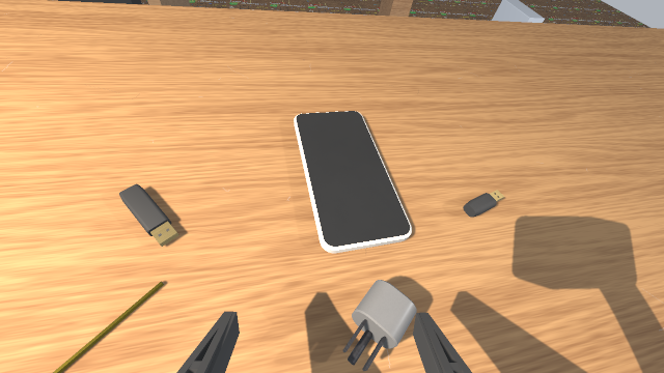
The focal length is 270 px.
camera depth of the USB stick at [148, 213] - 18 centimeters
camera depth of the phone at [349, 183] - 22 centimeters
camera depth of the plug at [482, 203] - 22 centimeters
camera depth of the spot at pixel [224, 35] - 35 centimeters
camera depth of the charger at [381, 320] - 14 centimeters
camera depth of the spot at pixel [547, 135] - 30 centimeters
